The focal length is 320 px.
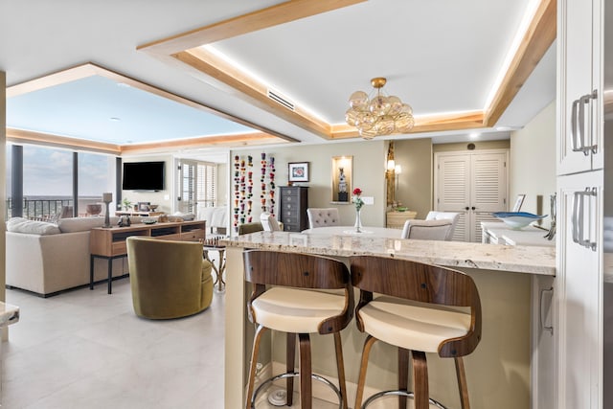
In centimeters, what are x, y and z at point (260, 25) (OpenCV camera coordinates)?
(-29, -110, 195)

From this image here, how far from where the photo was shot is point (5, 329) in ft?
8.32

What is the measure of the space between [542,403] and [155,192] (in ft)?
27.7

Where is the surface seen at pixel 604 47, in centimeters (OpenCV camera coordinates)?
(72, -38, 76)

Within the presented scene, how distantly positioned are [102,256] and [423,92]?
4.33 m

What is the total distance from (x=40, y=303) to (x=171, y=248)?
1.79 m

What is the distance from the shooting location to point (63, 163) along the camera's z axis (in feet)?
25.2

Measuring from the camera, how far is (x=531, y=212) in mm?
4344

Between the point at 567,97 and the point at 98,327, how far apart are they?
3.48m

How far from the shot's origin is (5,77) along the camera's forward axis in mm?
2646

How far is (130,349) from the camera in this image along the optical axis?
239 centimetres

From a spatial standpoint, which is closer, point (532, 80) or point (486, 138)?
point (532, 80)

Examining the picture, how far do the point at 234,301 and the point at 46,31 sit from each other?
2.12m

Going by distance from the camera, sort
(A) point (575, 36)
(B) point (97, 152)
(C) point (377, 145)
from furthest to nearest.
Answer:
(B) point (97, 152) → (C) point (377, 145) → (A) point (575, 36)

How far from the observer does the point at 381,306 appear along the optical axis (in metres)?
1.31

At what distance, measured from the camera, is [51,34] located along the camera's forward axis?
209 centimetres

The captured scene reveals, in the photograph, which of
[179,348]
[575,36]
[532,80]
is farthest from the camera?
[532,80]

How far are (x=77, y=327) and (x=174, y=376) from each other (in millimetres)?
1350

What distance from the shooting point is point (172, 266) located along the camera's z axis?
113 inches

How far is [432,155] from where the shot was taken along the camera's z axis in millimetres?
6793

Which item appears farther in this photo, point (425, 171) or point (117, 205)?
point (117, 205)

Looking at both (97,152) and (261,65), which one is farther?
(97,152)

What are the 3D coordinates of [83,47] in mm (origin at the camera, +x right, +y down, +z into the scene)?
(-1606, -1133, 2287)
